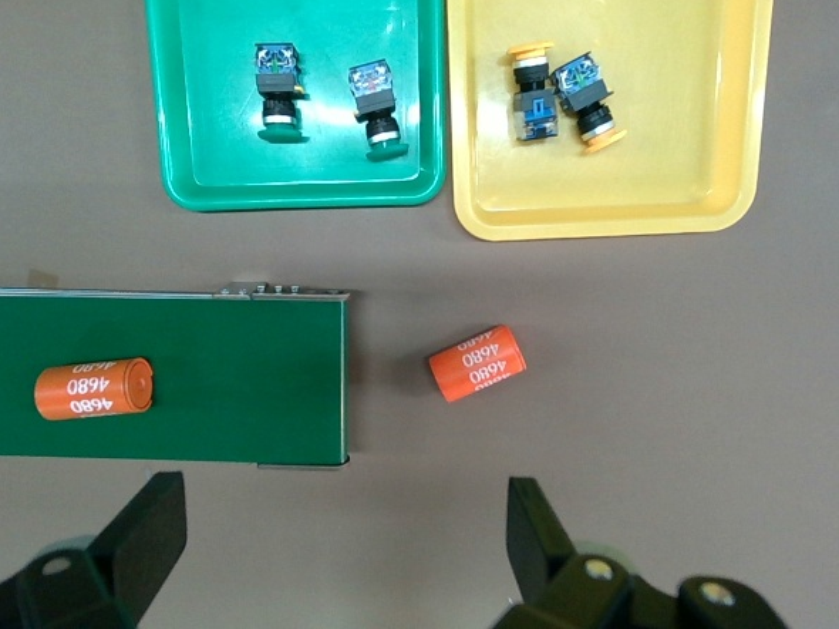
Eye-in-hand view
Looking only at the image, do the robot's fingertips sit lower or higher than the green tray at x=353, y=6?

lower

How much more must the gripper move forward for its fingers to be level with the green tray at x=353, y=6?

~13.9in

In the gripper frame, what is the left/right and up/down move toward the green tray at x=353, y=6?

left 0.6in, then up 10.6in

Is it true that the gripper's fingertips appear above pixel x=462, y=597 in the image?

yes

